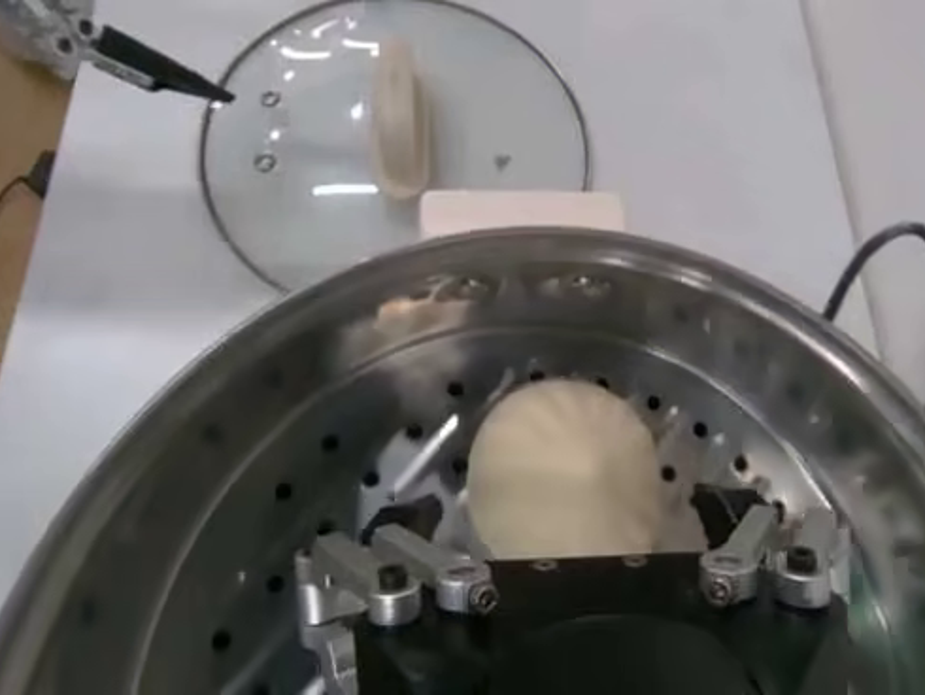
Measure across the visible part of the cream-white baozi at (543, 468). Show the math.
Real size ~ 7.0 cm
Endpoints: (466, 472), (660, 463)
Size in pixels = sqrt((660 - 466)**2 + (472 - 463)**2) = 194 px
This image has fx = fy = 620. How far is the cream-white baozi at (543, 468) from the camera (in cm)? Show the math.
Distance from the camera = focal length * real size / size in pixels = 620 * 7.0 / 194 = 22.4 cm
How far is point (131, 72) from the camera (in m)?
0.28
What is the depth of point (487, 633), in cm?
11.6
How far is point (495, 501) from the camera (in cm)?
21.2
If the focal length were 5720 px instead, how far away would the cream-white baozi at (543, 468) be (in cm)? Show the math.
Distance from the camera = focal length * real size / size in pixels = 5720 * 7.0 / 194 = 206.4 cm
